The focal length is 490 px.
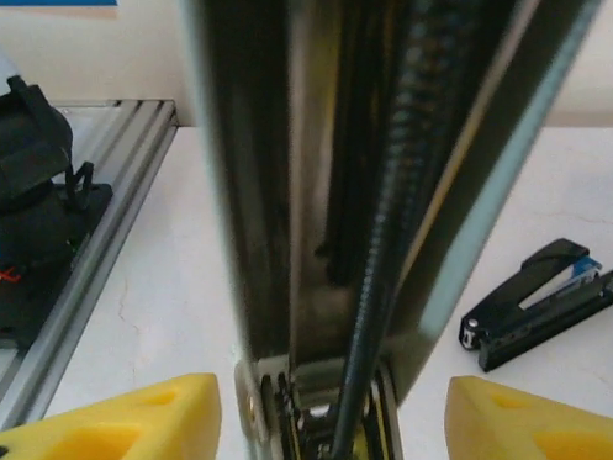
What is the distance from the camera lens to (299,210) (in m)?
0.065

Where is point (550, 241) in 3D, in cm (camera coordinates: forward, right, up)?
(43.6, 22.5, -1.0)

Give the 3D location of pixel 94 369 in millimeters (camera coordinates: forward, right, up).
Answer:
(343, -148, -97)

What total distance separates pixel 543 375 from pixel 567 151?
336 mm

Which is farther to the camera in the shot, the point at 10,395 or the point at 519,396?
the point at 10,395

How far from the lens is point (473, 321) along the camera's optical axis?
1.093 feet

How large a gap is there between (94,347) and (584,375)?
13.72 inches

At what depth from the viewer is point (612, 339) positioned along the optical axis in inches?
13.75

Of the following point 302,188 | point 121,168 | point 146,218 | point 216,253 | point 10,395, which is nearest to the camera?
point 302,188

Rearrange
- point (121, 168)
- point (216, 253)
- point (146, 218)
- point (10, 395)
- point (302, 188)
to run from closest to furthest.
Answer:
point (302, 188) → point (10, 395) → point (216, 253) → point (146, 218) → point (121, 168)

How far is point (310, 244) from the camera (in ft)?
0.226

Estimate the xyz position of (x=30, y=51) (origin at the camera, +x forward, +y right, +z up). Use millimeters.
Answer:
(634, -357, 231)

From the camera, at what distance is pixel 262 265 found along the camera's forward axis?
70mm

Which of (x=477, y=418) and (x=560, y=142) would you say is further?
(x=560, y=142)

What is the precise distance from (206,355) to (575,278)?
28.3 centimetres

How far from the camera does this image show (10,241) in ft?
1.265

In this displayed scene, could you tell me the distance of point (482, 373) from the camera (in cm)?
33.1

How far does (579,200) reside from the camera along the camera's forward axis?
483 mm

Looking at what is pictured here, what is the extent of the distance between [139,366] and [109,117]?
0.404 m

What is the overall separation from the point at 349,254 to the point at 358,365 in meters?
0.020

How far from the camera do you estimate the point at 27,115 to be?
1.132 feet

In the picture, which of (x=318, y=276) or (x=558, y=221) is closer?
(x=318, y=276)

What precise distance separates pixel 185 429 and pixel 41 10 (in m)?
0.676
